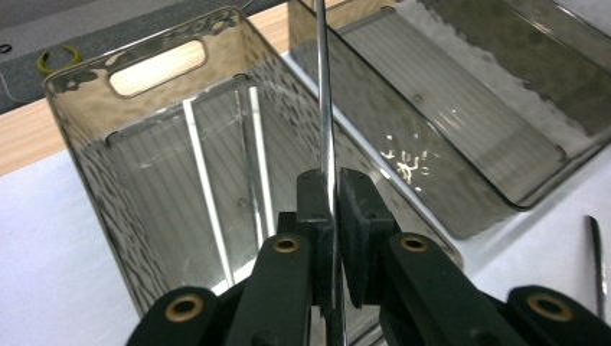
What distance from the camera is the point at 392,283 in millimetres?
69

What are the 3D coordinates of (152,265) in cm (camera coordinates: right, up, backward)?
(-10.5, -6.3, -21.3)

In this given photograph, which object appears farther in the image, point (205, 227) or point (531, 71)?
point (531, 71)

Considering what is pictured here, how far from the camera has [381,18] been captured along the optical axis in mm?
370

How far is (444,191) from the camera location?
0.230 meters

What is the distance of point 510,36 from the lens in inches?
11.07

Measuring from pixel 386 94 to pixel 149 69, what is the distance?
0.646 ft

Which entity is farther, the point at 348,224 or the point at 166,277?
the point at 166,277

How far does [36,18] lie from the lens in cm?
133.5

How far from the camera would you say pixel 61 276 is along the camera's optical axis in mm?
231

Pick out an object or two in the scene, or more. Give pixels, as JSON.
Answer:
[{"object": "thin metal rod", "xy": [326, 108]}]

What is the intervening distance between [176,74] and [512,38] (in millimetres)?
306

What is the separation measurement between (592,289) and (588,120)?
0.447 ft

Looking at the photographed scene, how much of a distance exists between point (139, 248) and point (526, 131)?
0.349 metres

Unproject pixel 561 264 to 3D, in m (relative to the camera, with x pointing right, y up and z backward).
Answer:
(0.202, -0.072, -0.244)

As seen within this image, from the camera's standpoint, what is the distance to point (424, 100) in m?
0.314

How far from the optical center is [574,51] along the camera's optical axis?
24.8 cm

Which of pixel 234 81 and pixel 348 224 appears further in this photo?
pixel 234 81
